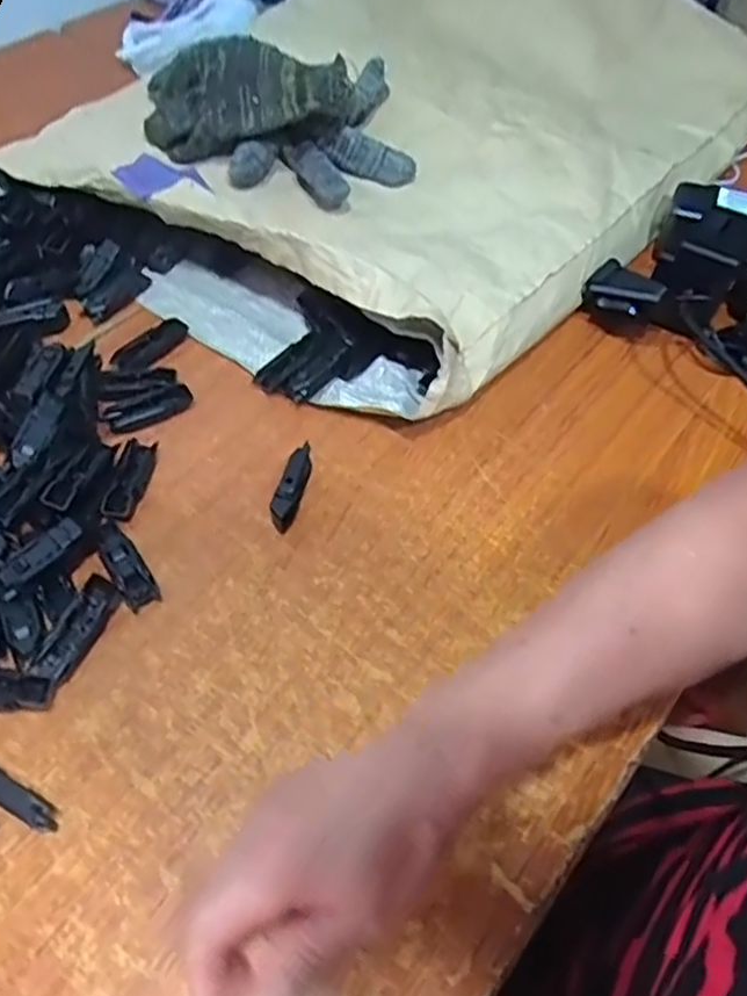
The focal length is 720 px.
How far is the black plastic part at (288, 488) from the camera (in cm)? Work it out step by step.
Endpoints: (307, 442), (276, 530)
Real size ≈ 6.4 cm
Size in pixels = sqrt((307 - 276)^2 + (530 - 442)^2) = 93 px
Depth = focal length * real size / size in pixels = 720 * 6.4 / 93 = 49.5 cm
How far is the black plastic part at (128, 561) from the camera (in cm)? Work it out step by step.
Endpoints: (101, 523), (148, 605)
Real size ≈ 6.1 cm
Size in pixels = sqrt((148 - 101)^2 + (605 - 523)^2) = 95 px
Depth = focal length * real size / size in pixels = 720 * 6.1 / 95 = 46.2 cm
